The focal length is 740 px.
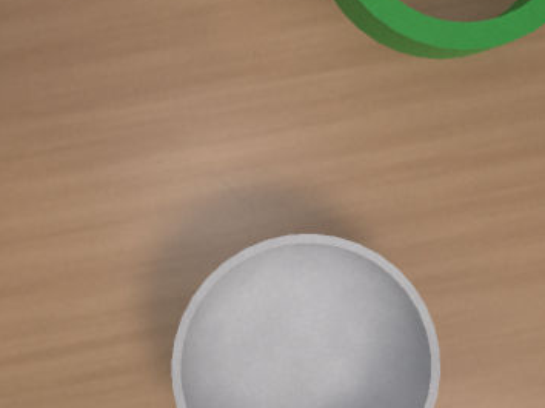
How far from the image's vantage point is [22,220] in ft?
0.859

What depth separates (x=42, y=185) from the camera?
0.859 feet

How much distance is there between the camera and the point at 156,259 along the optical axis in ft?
0.879

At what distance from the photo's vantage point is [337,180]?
27.3cm

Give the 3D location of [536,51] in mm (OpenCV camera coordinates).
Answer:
(97, -56, 278)

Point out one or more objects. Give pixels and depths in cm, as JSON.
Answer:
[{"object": "bowl", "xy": [305, 367], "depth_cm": 27.2}]

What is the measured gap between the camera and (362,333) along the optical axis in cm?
27.3

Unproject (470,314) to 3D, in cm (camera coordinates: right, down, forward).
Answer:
(7.3, 4.1, 28.2)

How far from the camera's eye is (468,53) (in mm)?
262

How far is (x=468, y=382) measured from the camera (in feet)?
0.931

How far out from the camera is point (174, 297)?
0.884 ft
